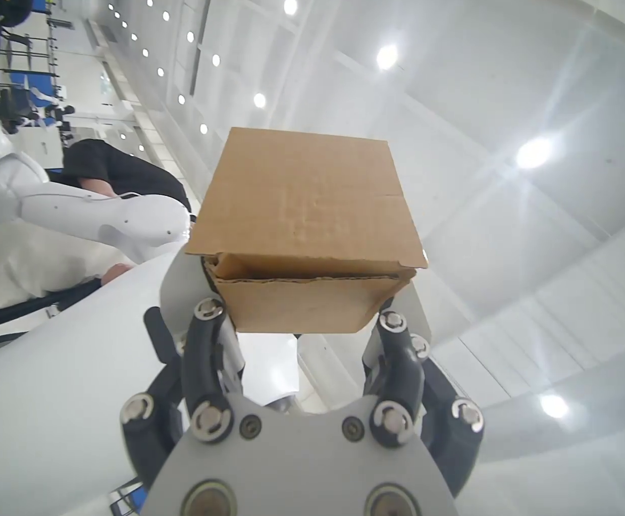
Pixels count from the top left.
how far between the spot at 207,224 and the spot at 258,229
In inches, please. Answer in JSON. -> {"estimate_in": 0.7}
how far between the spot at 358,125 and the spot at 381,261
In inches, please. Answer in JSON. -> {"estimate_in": 202.9}
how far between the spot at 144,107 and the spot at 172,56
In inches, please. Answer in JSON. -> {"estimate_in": 65.1}
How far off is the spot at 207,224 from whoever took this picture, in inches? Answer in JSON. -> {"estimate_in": 3.2}
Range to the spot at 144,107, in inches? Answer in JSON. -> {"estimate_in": 261.7}
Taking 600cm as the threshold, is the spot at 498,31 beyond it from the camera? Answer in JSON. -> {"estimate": false}
